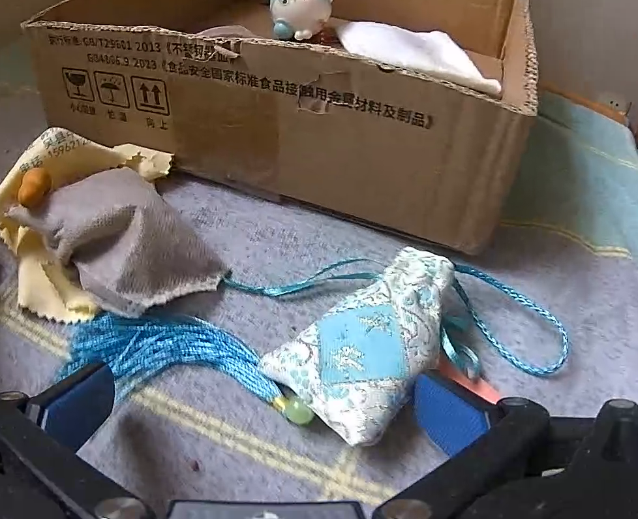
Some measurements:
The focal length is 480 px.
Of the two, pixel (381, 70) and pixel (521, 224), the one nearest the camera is pixel (381, 70).
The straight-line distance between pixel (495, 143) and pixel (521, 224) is 8cm.
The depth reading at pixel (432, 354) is 16cm.
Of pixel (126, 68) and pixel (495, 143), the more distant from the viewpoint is pixel (126, 68).
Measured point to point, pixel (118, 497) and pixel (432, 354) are 12cm apart.
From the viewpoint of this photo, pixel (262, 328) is 18cm away.
